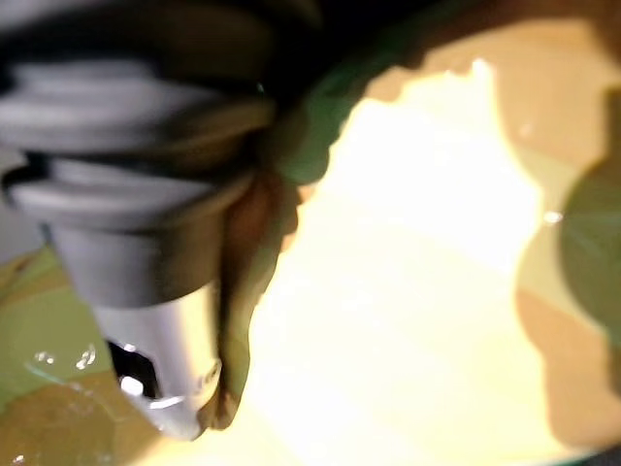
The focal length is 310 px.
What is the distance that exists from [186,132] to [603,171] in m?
0.078

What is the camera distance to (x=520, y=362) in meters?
0.073

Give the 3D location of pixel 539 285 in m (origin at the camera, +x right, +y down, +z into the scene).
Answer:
(0.055, 0.009, 0.069)

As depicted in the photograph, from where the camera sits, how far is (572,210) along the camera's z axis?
0.062 metres

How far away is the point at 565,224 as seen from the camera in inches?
2.49

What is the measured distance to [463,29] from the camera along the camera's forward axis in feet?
0.209

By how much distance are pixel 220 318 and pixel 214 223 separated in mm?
33

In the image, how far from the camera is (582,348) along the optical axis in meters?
0.066

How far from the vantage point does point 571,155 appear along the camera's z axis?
0.205ft

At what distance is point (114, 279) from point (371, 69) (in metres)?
0.070

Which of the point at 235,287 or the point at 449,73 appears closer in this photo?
the point at 449,73

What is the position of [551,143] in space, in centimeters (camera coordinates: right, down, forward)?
(5.3, -2.2, 6.3)

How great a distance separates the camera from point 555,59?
0.061 metres

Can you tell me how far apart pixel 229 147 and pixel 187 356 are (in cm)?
5.4

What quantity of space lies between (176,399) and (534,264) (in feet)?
0.315

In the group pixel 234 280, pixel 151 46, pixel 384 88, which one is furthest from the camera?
pixel 234 280

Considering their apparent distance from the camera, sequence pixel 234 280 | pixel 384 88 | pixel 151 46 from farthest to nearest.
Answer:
pixel 234 280
pixel 384 88
pixel 151 46

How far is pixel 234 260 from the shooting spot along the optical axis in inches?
3.34

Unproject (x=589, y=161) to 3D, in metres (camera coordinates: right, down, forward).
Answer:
(0.059, -0.017, 0.061)

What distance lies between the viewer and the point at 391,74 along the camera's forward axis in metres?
0.064

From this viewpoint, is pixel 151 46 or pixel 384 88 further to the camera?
pixel 384 88

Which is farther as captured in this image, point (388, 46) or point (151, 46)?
point (388, 46)

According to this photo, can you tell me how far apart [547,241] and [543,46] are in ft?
0.130
